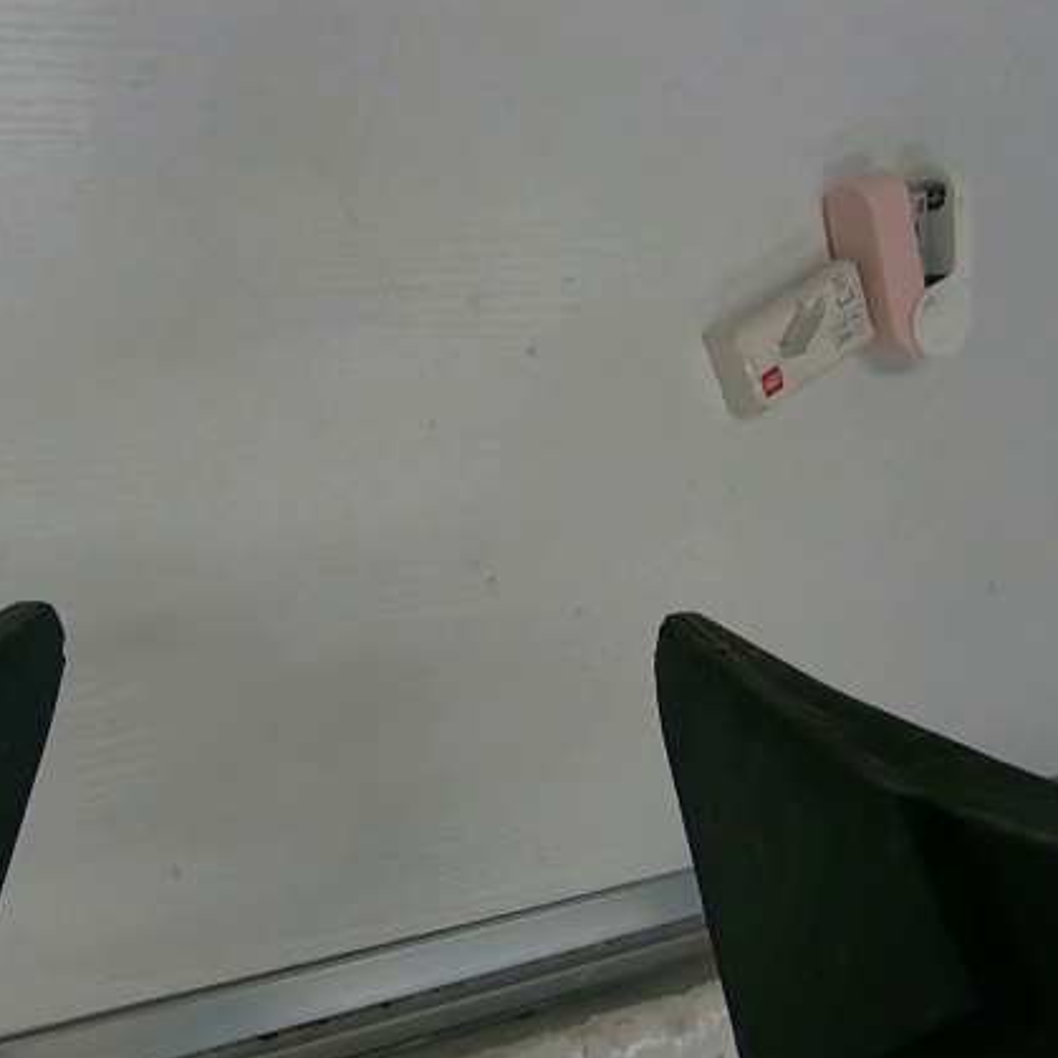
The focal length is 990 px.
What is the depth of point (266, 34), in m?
0.27
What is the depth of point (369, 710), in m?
0.31
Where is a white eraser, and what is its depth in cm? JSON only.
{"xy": [771, 349], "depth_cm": 32.2}
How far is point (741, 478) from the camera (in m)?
0.34
